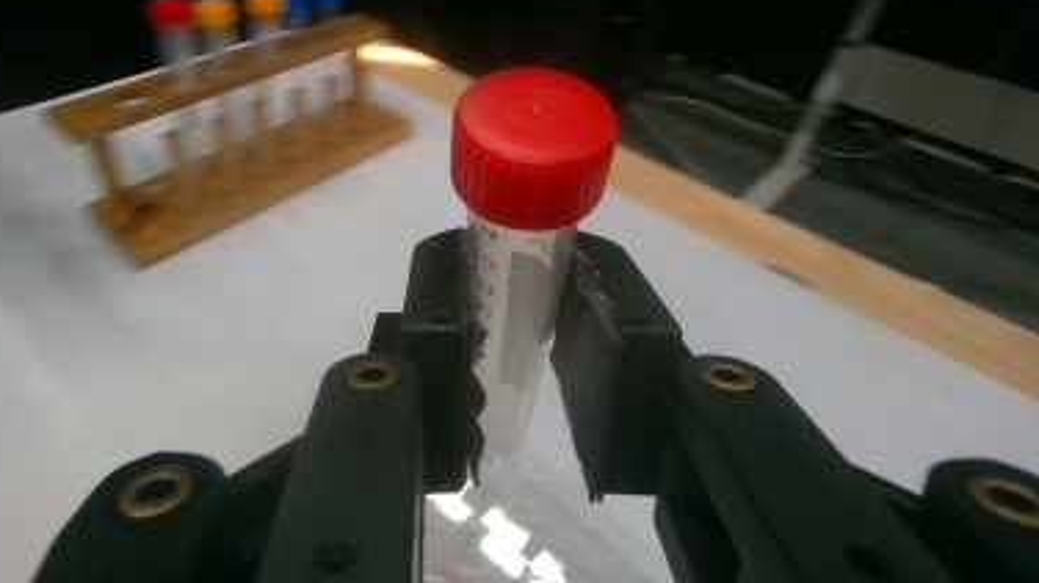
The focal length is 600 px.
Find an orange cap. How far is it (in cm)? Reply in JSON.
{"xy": [214, 9], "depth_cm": 36.9}
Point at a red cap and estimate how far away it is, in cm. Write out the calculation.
Location: (534, 125)
Edge pixels: (455, 144), (612, 152)
Size in pixels = √((612 - 455)² + (152 - 144)²) = 157 px
Real size ≈ 1.7 cm
Distance from the camera = focal length · real size / size in pixels = 600 · 1.7 / 157 = 6.5 cm
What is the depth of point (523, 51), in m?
1.642
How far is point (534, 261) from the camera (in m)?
0.076
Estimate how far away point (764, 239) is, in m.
0.466
